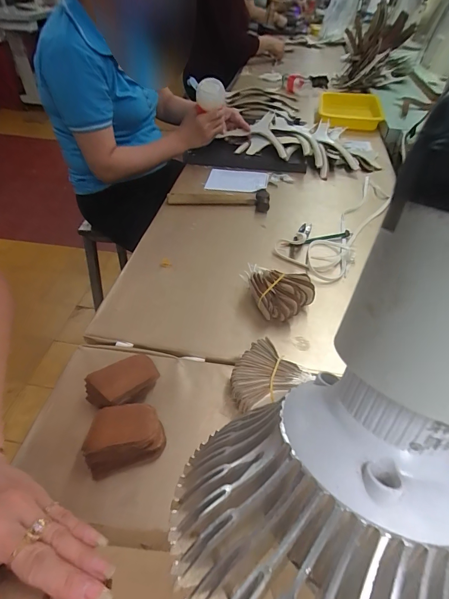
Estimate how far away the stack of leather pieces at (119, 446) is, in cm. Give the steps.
Edges: (82, 452), (161, 423)
Actual span across the line of sight ≈ 8.9 cm
Span in the image = √((161 - 82)² + (452 - 423)²) = 84 px
Focal length ≈ 330 px
Depth = focal length × actual span / span in the image = 330 × 8.9 / 84 = 35.0 cm
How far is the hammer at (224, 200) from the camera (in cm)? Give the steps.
Edges: (167, 201), (269, 201)
Actual span across the line of sight ≈ 22.2 cm
Span in the image = 269 - 167 = 102 px
Depth = focal length × actual span / span in the image = 330 × 22.2 / 102 = 71.8 cm
